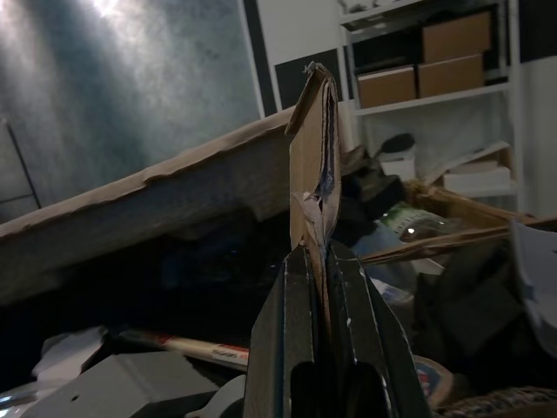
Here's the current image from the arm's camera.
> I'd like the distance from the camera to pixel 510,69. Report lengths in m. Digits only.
1.209
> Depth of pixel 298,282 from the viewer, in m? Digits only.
0.080
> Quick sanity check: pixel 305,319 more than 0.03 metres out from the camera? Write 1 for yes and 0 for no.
1
